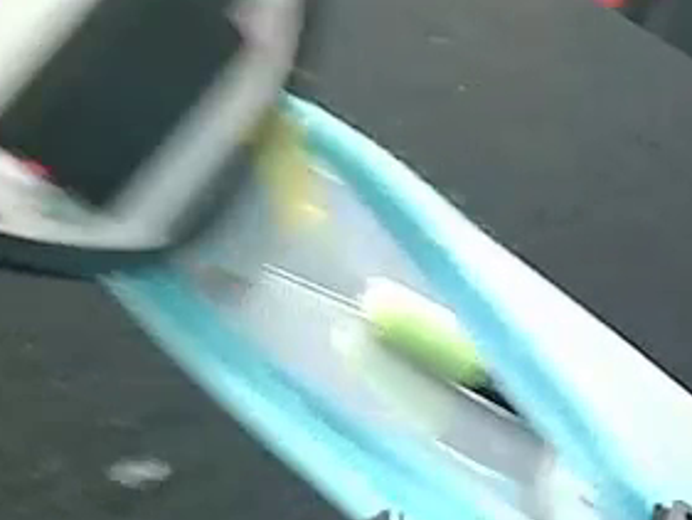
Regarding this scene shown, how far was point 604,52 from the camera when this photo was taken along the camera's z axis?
0.51 m

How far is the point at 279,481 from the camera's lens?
30.5 cm

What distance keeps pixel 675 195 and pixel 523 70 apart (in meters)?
0.10

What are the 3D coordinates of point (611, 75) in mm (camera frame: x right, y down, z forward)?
(117, -82, 491)

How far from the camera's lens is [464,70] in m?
0.48

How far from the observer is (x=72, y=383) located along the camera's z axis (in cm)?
32.9

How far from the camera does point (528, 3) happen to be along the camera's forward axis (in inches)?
21.15

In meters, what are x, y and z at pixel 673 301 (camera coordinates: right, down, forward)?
(0.112, 0.014, 0.374)

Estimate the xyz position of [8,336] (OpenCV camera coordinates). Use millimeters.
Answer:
(-97, 23, 342)

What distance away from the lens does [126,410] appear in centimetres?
32.2

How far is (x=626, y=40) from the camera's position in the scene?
51.7 cm

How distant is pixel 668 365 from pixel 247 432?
0.14m

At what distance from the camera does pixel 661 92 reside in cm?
48.3

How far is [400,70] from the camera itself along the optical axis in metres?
0.48
